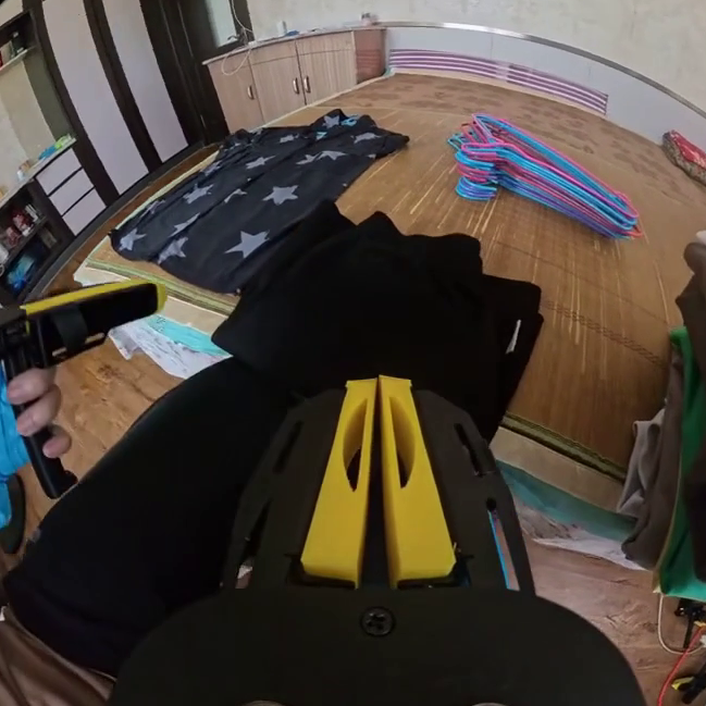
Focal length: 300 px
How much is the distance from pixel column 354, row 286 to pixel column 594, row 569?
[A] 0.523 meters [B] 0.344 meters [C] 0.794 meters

C

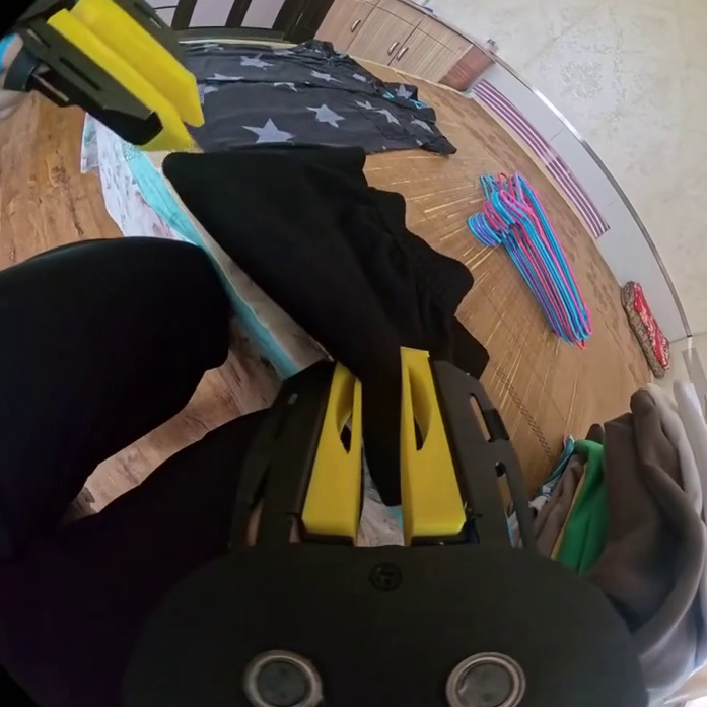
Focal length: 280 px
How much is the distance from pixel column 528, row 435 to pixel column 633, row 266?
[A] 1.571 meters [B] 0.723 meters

A

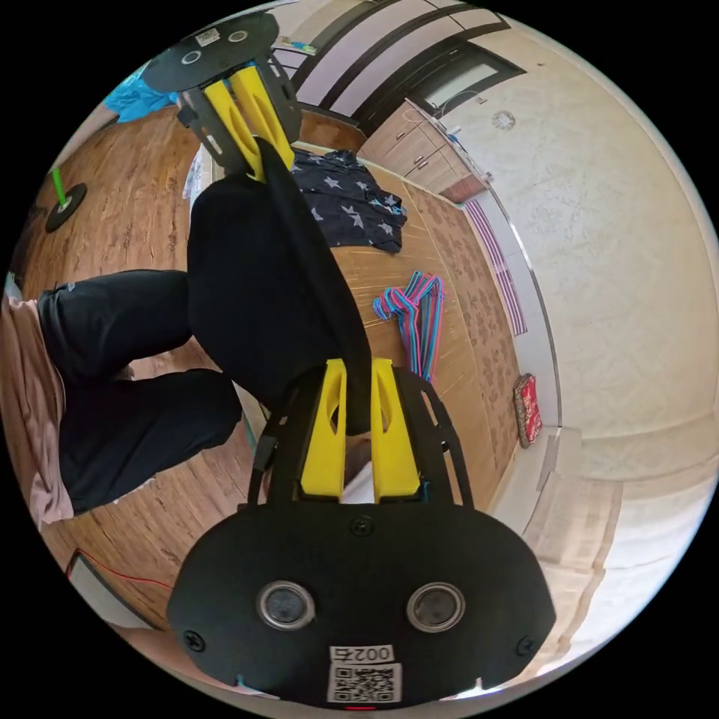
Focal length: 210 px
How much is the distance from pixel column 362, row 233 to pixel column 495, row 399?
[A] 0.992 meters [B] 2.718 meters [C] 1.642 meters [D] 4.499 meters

A

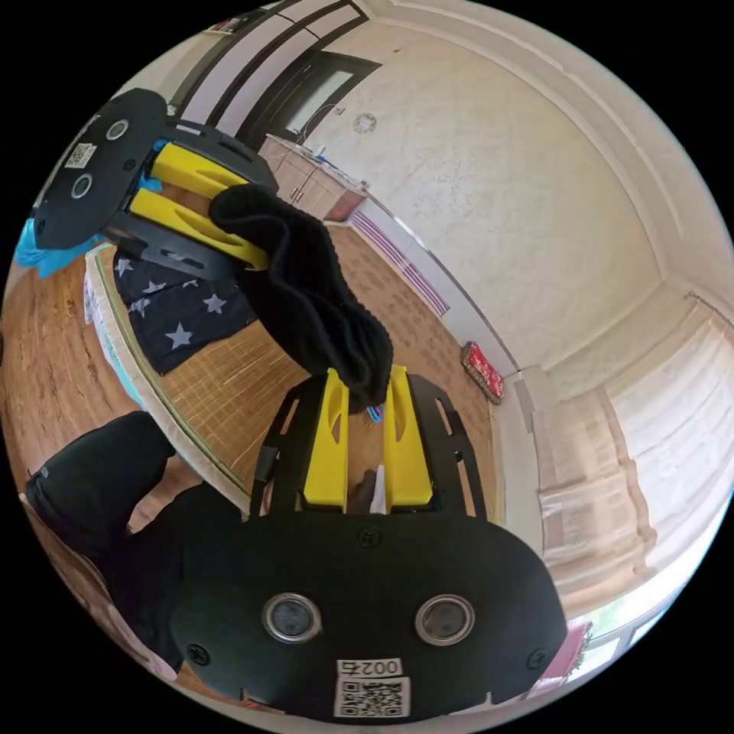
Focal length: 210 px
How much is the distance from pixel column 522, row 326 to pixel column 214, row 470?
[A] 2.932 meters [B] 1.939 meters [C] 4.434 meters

B

